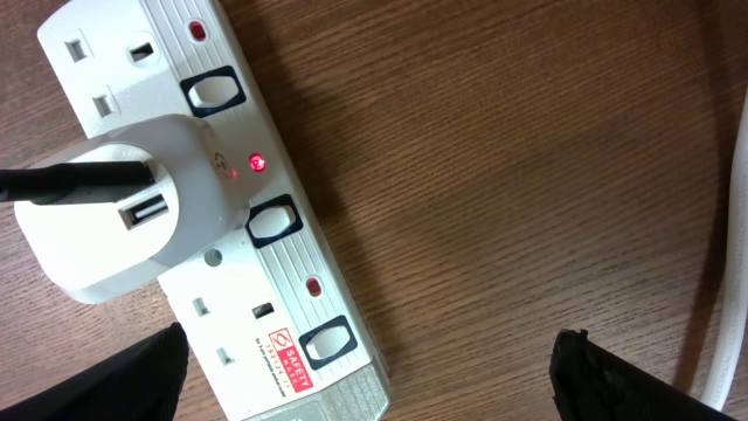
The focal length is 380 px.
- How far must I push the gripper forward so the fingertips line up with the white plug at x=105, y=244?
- 27 millimeters
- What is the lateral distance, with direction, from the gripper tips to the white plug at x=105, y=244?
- left by 80 millimeters
